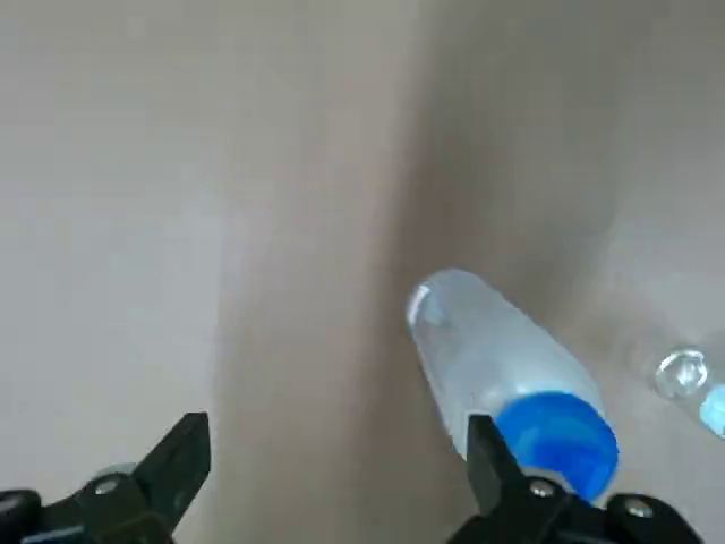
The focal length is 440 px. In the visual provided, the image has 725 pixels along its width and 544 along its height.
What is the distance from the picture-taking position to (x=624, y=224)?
1.424 ft

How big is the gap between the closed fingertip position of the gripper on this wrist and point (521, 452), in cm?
9.4

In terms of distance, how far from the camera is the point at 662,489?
1.672 ft

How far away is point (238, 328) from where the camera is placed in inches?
17.63

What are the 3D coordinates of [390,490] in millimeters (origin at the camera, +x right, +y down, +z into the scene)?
(29, 242, 499)

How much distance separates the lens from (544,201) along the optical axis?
16.78 inches

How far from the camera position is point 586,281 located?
1.466ft

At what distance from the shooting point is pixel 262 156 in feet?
1.344

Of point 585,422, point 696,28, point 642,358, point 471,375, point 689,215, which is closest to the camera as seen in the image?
point 585,422

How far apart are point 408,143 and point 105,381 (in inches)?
15.46

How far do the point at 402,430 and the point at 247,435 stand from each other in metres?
0.169

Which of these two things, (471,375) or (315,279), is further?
(315,279)

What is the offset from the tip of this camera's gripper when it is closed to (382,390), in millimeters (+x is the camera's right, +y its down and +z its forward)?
(27, 69, 313)

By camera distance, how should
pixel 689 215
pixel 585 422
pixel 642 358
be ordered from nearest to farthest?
pixel 585 422, pixel 689 215, pixel 642 358

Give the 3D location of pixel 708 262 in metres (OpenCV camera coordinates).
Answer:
(0.352, -0.016, 0.445)

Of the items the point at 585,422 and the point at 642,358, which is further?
the point at 642,358

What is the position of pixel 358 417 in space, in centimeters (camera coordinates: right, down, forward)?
(-0.6, 15.1, 47.6)

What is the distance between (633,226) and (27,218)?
590 mm

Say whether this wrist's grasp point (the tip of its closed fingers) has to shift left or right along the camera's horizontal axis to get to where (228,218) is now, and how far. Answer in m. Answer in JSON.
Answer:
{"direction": "left", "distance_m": 0.123}

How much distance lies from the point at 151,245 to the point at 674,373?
21.89 inches

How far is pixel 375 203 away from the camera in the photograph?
423 millimetres

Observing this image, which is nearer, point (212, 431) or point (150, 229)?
point (150, 229)

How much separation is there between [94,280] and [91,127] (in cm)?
14.5

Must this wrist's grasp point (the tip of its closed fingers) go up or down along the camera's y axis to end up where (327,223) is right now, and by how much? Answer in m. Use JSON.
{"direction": "up", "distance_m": 0.103}

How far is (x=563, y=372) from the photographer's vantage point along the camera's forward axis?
223mm

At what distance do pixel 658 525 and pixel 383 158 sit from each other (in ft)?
1.207

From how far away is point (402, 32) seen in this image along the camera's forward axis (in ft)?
1.273
